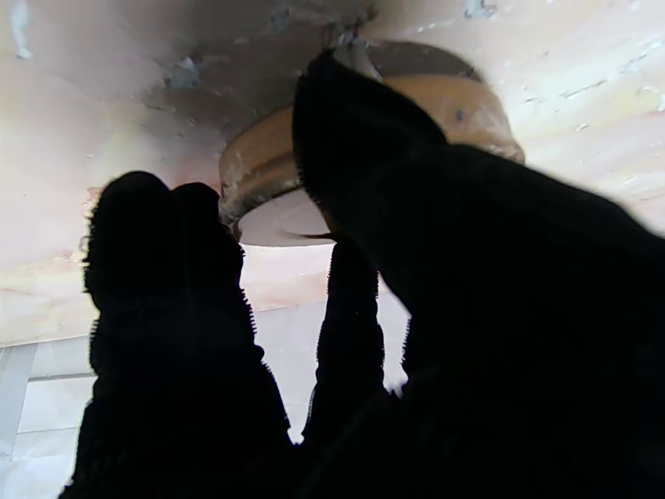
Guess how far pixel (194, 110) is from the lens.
~9.8 cm.

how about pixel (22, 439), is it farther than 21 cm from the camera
Yes.

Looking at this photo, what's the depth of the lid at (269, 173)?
~9.0 cm.

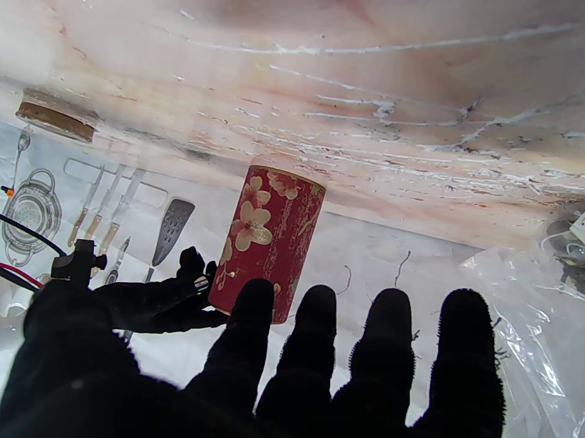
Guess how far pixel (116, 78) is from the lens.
~22.5 cm.

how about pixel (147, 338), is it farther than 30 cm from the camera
Yes.

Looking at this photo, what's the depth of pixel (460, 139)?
~16.6 cm.

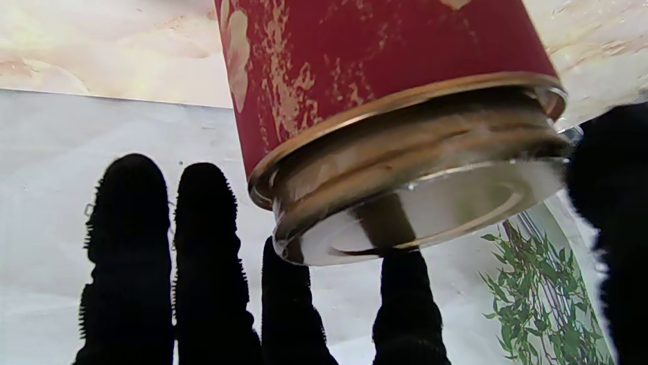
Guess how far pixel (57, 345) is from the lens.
~22.9 cm.

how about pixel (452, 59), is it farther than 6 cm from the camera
Yes.

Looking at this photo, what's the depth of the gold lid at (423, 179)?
~8.9 cm.

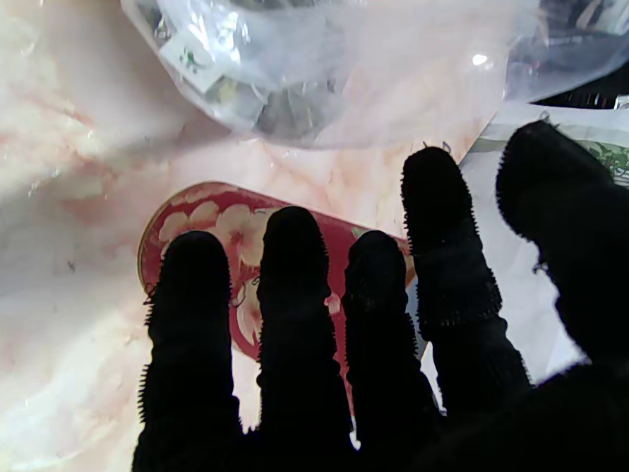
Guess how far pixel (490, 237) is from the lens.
~61.7 cm.

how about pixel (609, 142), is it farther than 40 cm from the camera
Yes.

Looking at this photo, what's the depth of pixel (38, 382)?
~24.2 cm.

